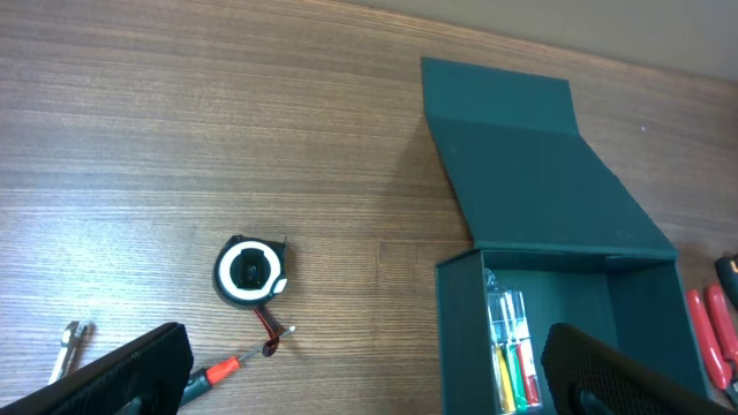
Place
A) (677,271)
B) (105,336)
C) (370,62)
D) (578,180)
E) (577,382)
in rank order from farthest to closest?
1. (370,62)
2. (578,180)
3. (677,271)
4. (105,336)
5. (577,382)

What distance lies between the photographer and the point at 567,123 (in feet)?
1.50

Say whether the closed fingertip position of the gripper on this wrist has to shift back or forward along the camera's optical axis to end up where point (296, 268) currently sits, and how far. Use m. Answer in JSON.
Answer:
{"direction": "forward", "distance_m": 0.235}

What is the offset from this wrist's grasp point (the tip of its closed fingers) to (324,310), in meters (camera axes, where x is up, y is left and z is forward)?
(-0.054, 0.038, 0.229)

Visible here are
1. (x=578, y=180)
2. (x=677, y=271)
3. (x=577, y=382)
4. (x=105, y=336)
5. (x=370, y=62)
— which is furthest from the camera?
(x=370, y=62)

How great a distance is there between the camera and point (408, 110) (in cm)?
40.9

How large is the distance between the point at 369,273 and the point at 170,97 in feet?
0.82

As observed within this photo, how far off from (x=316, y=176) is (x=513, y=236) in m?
0.18

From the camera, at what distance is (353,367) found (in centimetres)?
31.6

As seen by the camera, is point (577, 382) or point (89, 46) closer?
point (577, 382)

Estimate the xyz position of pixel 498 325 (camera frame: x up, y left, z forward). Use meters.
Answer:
(-0.109, -0.121, 0.348)

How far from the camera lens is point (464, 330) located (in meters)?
0.31

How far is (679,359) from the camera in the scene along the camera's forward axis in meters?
0.32

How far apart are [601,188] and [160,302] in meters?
0.42

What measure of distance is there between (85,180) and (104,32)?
152mm

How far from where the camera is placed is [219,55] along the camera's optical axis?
0.38m

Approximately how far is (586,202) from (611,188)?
51mm

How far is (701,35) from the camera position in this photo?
481mm

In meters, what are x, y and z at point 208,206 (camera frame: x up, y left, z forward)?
(0.002, 0.142, 0.328)

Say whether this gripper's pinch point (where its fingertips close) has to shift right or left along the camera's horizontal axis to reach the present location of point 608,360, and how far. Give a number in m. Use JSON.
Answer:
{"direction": "right", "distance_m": 0.047}

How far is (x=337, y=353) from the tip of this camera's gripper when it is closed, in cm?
24.0

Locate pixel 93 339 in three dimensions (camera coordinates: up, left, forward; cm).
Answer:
(-9.9, 20.8, 28.0)

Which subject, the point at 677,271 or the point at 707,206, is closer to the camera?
the point at 677,271

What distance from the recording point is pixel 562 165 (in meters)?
0.40

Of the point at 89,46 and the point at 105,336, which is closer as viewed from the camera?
the point at 105,336

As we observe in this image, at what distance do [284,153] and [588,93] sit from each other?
39.7 cm

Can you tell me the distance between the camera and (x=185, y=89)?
357 mm
